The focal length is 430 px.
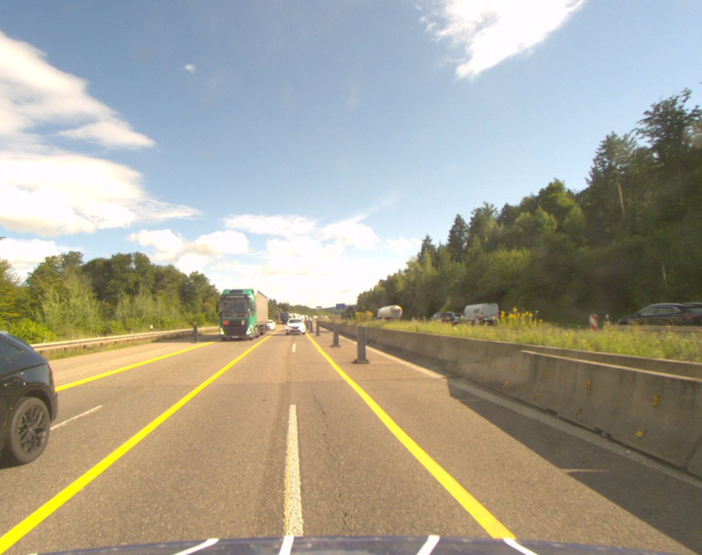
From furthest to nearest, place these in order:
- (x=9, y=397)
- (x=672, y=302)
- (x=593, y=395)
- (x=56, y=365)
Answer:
(x=672, y=302) → (x=56, y=365) → (x=593, y=395) → (x=9, y=397)

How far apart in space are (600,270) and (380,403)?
42065 millimetres

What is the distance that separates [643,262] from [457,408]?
3753cm

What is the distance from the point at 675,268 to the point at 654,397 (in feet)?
117

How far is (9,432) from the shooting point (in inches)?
153

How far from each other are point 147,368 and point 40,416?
1028 cm

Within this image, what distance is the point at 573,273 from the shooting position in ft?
156

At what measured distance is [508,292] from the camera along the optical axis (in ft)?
200

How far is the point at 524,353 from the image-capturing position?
31.5ft

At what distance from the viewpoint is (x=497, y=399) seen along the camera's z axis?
842cm

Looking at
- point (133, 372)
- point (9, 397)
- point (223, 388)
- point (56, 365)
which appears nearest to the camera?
point (9, 397)

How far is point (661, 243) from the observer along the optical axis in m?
37.6

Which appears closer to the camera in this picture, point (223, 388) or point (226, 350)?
point (223, 388)

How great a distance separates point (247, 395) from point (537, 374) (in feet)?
18.1

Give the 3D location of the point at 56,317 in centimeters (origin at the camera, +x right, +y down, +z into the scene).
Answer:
(-3523, 463, 4651)

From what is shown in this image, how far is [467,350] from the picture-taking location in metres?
12.5

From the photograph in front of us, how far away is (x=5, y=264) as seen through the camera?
53.7 meters

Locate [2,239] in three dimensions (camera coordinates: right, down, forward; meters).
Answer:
(-64.35, -7.27, 71.78)

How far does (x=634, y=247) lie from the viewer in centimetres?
4101

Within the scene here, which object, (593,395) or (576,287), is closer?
(593,395)

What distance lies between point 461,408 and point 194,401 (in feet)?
16.9

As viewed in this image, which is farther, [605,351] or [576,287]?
[576,287]

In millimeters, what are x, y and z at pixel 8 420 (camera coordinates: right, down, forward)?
(-3546, 1469, 3852)
